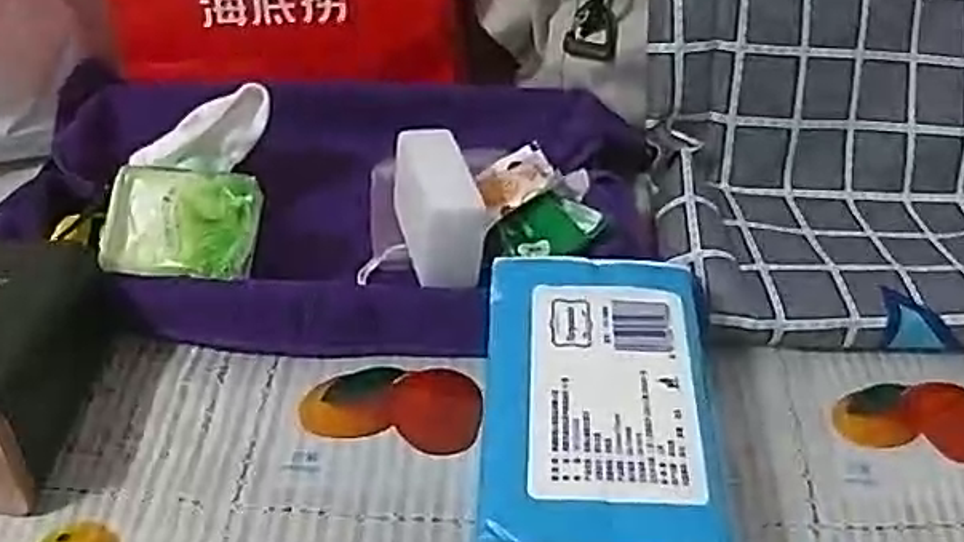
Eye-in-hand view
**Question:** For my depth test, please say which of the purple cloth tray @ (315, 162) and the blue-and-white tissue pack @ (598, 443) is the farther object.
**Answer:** purple cloth tray

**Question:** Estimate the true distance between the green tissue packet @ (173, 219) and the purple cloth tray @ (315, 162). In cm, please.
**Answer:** 15.5

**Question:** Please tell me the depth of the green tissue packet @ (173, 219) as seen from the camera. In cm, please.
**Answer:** 46.8

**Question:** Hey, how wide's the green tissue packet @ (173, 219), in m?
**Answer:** 0.053

